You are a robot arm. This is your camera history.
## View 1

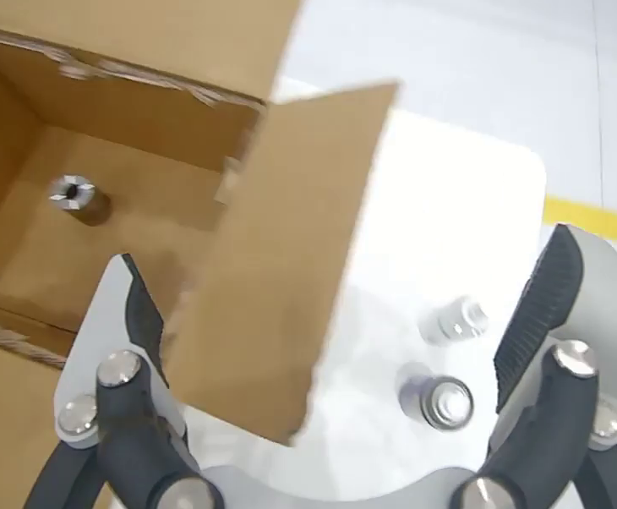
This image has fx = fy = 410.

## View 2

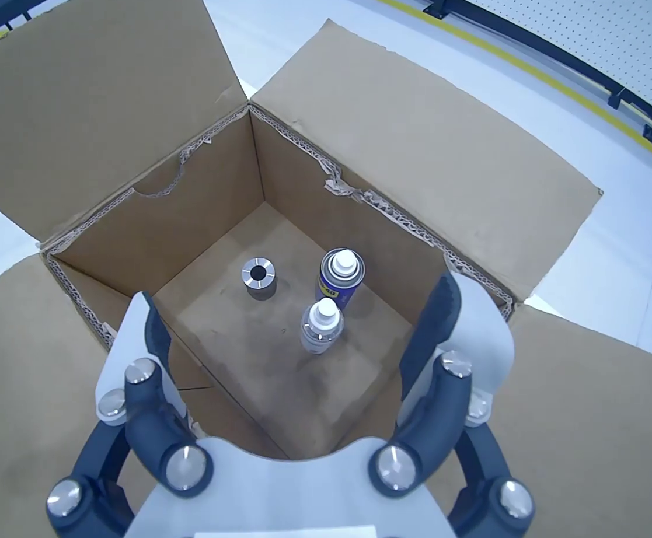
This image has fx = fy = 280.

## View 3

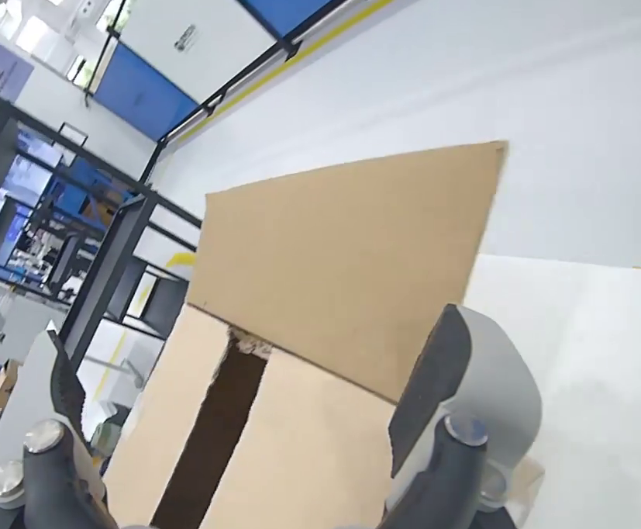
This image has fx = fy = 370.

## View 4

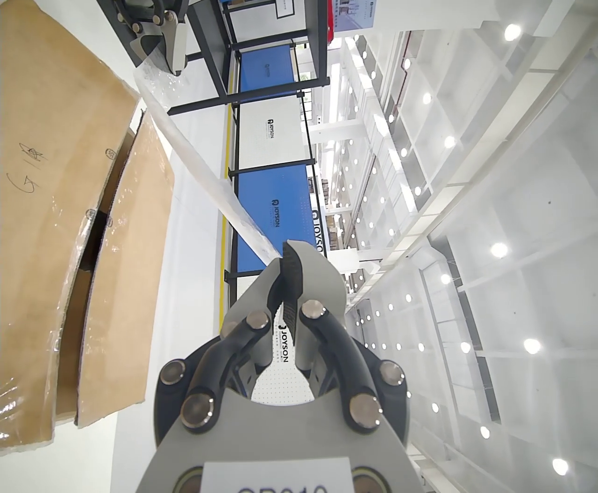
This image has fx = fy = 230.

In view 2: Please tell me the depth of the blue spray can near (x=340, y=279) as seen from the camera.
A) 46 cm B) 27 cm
B) 27 cm
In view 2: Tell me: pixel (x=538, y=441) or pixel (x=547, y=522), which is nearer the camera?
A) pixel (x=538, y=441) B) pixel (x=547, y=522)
B) pixel (x=547, y=522)
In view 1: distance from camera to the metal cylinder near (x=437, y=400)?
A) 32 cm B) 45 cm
A) 32 cm
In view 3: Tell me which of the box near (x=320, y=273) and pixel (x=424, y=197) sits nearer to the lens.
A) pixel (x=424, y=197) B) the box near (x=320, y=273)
A) pixel (x=424, y=197)
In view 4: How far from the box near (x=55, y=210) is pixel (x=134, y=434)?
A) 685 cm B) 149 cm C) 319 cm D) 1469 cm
B) 149 cm
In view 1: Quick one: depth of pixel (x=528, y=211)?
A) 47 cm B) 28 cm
A) 47 cm
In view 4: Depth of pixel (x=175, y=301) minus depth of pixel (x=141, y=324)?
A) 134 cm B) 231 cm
A) 134 cm
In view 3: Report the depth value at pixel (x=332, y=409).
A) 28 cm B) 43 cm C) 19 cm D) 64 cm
C) 19 cm
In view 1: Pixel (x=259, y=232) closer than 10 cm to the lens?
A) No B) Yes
A) No
